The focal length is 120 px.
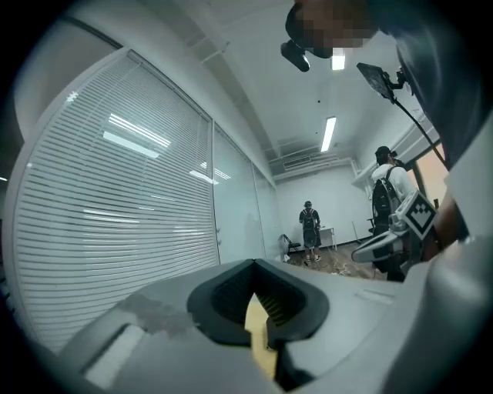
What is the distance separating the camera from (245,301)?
7.6 centimetres

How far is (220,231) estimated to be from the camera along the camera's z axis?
1033 mm

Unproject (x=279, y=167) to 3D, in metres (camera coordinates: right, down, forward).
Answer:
(1.271, -1.197, 4.532)

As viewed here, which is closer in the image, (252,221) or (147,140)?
(147,140)

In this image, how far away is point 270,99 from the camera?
225.0 cm

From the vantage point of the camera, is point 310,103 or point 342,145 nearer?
point 310,103

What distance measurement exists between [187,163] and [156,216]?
1.585 ft

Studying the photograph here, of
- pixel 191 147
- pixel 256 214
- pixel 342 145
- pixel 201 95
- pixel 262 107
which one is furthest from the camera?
pixel 342 145

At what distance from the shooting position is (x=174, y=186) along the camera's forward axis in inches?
27.64

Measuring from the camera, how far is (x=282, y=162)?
14.302 feet

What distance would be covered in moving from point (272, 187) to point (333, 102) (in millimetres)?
3139

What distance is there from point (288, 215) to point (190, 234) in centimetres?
406.1

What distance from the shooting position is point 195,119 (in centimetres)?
103.4

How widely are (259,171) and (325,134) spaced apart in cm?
204.3

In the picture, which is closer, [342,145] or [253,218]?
[253,218]

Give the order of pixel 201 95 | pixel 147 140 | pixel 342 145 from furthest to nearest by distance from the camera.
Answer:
pixel 342 145, pixel 201 95, pixel 147 140

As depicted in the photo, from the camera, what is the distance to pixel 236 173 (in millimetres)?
1623

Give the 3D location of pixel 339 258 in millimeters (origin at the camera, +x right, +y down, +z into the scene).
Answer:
(2466, 1659, 2438)

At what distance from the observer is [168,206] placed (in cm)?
63.7

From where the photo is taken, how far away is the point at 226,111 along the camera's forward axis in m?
1.79

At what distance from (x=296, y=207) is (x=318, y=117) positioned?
3.12m

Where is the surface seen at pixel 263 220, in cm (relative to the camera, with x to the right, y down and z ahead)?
(31.0, 44.4, 221.2)

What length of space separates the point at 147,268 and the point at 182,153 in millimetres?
817
